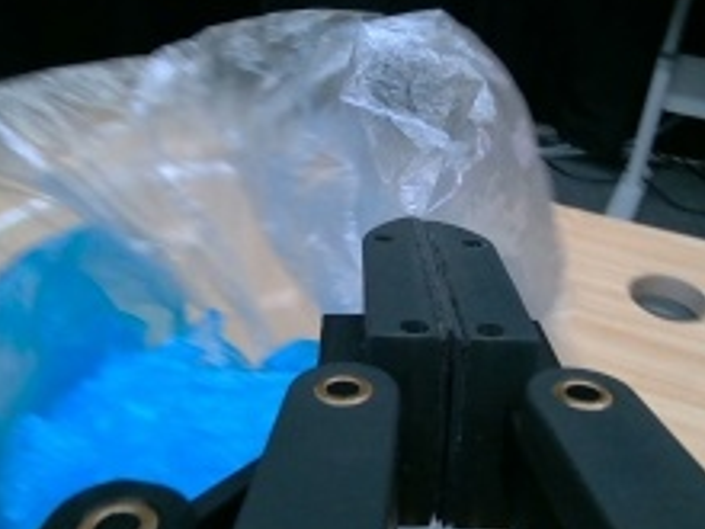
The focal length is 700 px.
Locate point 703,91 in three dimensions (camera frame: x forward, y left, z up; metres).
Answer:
(1.652, -0.851, 0.420)

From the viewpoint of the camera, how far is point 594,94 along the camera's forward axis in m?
1.913

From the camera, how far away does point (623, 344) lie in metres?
0.403

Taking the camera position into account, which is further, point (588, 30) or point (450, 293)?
point (588, 30)

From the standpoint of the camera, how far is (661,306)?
0.433 metres

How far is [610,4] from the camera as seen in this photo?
179.8 cm

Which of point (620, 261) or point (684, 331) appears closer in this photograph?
point (684, 331)

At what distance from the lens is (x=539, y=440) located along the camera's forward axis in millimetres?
67

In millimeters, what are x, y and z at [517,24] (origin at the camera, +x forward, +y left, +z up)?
(2020, -489, 712)

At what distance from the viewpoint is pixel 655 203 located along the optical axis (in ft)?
5.809

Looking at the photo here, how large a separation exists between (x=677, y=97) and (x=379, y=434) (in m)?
1.841

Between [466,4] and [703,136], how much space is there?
2.566 feet

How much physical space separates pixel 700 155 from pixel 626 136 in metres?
0.259

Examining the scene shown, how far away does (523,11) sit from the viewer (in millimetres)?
1996

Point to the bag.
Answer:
[213,149]

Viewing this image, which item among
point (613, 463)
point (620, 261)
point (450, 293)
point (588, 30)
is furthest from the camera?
point (588, 30)

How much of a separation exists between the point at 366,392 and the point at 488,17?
213.9 centimetres

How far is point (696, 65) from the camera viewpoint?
166.8 centimetres

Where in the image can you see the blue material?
(100,408)
